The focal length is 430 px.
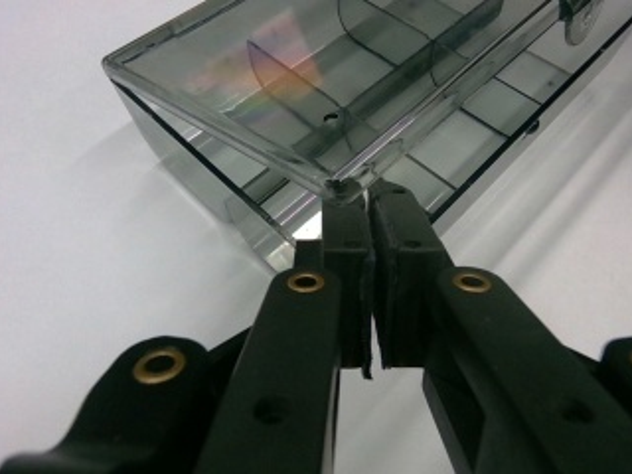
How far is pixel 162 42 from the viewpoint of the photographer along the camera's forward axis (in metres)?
0.163

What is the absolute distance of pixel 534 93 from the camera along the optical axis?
0.208 meters

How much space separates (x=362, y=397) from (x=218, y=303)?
0.206ft

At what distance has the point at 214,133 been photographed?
0.462 feet

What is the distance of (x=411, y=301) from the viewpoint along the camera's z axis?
81 millimetres

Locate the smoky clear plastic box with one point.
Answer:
(378, 99)

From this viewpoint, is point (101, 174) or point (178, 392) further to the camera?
point (101, 174)

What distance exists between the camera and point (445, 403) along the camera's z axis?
7.3 centimetres

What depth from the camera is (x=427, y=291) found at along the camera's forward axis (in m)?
0.078

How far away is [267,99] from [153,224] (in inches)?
3.16

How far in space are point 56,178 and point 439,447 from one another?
19.0 centimetres

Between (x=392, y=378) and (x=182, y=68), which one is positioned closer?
(x=392, y=378)

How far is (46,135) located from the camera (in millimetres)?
206

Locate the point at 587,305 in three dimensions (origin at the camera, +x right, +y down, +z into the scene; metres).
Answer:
(0.102, 0.026, 0.157)

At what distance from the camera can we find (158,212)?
183 millimetres

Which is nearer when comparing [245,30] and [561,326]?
[561,326]

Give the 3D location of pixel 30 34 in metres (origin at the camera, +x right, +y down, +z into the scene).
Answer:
(-0.159, -0.113, 0.243)

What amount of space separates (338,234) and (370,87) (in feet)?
0.472
